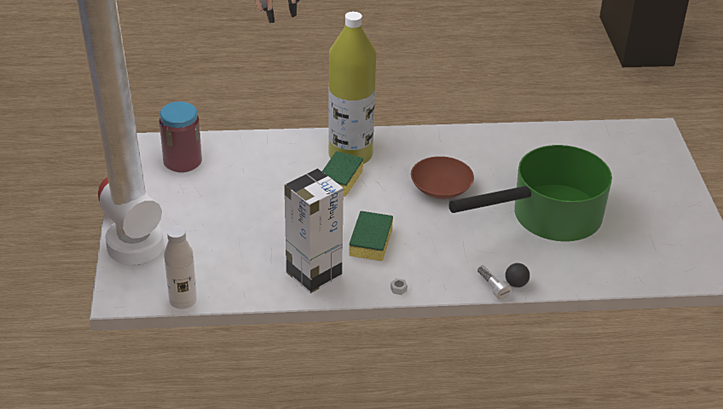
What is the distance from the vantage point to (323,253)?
2039 millimetres

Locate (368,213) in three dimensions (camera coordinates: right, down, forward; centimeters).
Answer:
(1.3, 1.6, 219.6)

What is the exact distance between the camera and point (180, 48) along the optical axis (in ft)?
14.164

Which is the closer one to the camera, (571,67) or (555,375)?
(555,375)

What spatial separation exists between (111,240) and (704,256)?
1.059 m

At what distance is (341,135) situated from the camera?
7.585 ft

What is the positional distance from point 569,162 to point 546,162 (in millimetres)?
43

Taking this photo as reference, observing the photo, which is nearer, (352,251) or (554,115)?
(352,251)

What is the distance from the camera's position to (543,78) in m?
4.221

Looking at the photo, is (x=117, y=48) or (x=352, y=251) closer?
(x=117, y=48)

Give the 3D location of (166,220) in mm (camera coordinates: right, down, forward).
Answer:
(-358, 29, 2216)

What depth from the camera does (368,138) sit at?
233.1 cm

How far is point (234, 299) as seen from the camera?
205.8cm

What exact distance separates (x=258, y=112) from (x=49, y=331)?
1.141 meters

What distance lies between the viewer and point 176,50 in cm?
430.8

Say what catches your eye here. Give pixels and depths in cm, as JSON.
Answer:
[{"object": "nut", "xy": [398, 283], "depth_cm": 208.9}, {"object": "bolt", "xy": [498, 286], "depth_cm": 205.8}]

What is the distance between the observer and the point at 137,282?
208.6 cm

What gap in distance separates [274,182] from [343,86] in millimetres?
233
